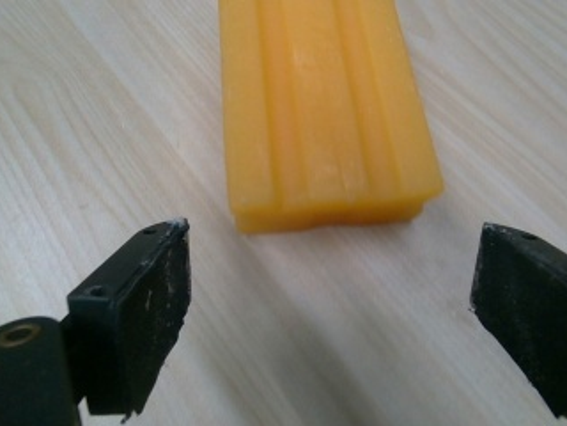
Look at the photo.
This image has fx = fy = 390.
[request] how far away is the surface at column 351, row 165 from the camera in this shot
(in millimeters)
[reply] 129 mm
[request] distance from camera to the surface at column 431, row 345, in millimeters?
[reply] 140 mm
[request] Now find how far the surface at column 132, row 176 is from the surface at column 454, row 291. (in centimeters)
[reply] 13.6 cm
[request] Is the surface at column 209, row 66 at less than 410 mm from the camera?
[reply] Yes
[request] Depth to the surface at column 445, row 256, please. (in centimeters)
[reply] 15.1 cm
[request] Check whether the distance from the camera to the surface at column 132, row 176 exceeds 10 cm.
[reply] Yes
